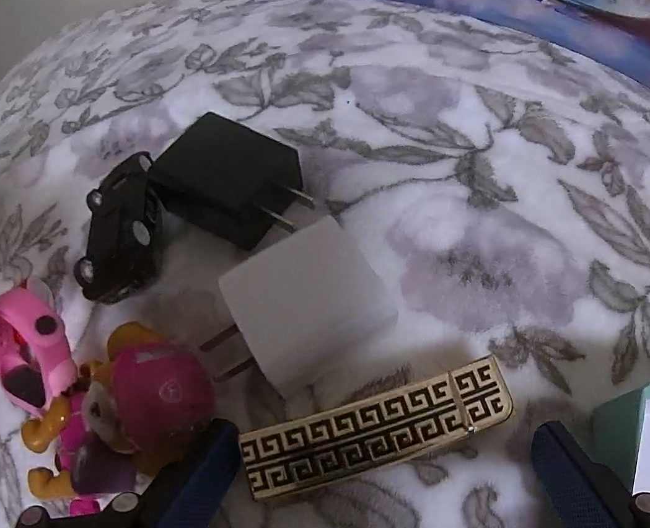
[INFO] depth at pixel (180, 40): 28 cm
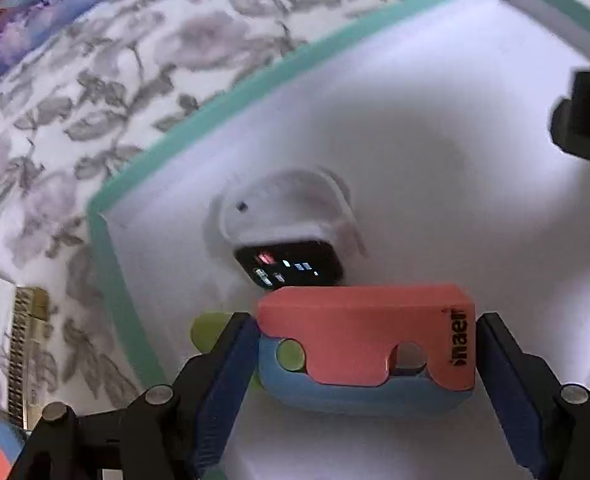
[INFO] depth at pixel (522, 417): 7 cm
